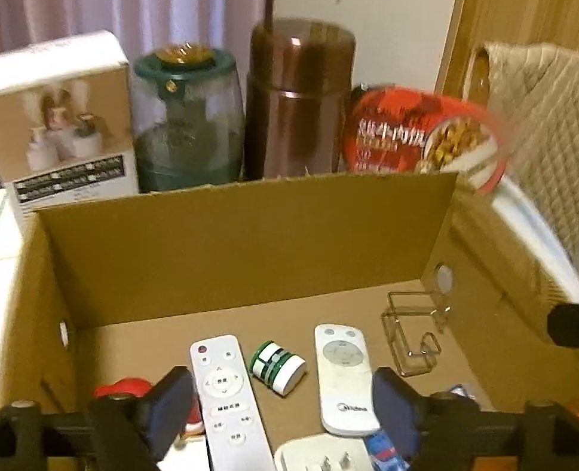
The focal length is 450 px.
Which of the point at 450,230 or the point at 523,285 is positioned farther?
the point at 450,230

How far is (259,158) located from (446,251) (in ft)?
0.724

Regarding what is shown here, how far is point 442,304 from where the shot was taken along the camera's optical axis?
1.287 feet

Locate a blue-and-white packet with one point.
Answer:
(383, 455)

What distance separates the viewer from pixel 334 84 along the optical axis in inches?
17.00

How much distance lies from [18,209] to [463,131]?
19.24 inches

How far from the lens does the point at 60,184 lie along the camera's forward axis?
374mm

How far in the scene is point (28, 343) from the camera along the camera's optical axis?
0.205m

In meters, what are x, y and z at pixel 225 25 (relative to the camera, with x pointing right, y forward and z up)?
(-0.191, 1.243, 0.640)

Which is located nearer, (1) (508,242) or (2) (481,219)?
(1) (508,242)

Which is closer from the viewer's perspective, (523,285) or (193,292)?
(523,285)

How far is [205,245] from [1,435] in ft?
0.830

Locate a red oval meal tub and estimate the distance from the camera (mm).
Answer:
(426,134), 502 mm

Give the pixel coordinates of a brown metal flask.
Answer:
(299, 96)

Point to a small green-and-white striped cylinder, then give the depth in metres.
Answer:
(276, 364), 0.312 metres

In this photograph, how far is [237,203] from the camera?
1.015ft

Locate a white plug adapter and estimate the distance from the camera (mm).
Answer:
(325, 467), 258 mm

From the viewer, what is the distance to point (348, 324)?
14.92 inches

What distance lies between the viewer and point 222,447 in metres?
0.269

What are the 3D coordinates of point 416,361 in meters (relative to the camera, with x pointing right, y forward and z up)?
(0.107, 0.355, -0.105)

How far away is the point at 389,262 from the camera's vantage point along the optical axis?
0.398 metres

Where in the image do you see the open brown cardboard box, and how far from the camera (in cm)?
(248,227), 32.6 cm

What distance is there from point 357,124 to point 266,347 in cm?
29.7
